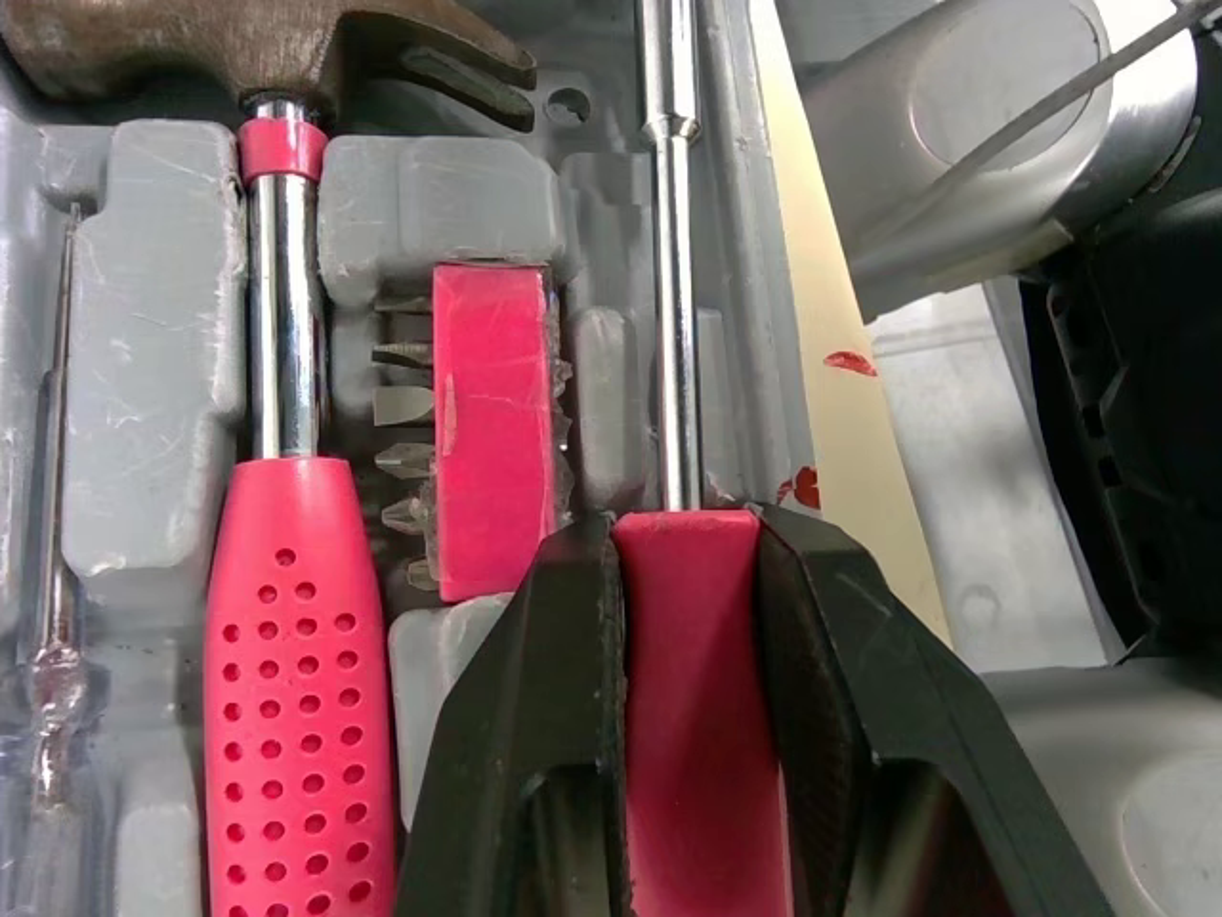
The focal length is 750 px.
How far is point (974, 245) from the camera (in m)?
0.257
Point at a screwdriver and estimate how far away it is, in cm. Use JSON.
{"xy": [680, 648], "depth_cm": 8.7}
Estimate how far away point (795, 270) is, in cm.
13.1
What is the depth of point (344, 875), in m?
0.086
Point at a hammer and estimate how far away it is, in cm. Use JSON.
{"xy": [283, 574], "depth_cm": 9.0}
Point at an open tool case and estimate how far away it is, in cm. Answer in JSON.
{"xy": [163, 344], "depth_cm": 9.7}
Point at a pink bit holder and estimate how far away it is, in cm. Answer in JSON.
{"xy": [491, 421], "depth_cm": 9.9}
